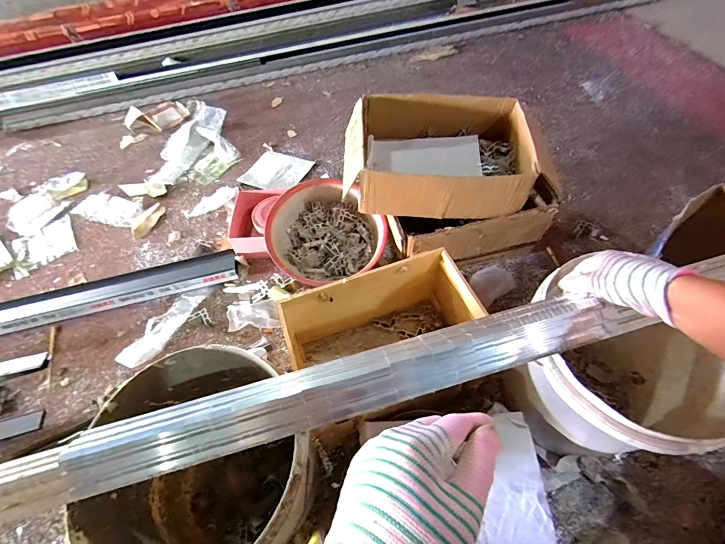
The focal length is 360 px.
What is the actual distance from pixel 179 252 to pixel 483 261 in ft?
2.977

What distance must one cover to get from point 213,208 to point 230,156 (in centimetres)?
29.3

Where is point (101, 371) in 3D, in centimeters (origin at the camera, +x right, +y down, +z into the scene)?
(-64.8, 24.7, 88.5)

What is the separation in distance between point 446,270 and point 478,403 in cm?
30.1

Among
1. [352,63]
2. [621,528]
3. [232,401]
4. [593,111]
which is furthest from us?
[352,63]

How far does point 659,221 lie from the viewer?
1112 millimetres

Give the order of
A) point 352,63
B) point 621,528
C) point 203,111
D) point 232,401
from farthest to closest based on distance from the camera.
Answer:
point 352,63 → point 203,111 → point 621,528 → point 232,401

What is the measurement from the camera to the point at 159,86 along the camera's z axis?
172.9cm

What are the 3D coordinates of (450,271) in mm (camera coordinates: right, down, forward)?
(188, -2, 757)

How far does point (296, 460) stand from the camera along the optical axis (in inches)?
18.06

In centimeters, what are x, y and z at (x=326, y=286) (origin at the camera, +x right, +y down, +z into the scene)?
(-7.3, 3.0, 72.3)

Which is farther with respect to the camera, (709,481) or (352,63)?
(352,63)

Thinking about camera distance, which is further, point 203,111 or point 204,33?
point 204,33

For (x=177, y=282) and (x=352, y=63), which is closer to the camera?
(x=177, y=282)

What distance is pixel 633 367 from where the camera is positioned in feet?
2.405

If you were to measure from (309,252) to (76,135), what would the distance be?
1451mm

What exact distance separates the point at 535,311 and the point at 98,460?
1.840ft

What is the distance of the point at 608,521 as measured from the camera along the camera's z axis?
2.141 feet

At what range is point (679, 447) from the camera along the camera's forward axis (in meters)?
0.445

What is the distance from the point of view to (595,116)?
140.1cm

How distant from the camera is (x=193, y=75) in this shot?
5.771 feet

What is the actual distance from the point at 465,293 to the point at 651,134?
3.924 feet

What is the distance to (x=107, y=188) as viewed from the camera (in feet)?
4.297
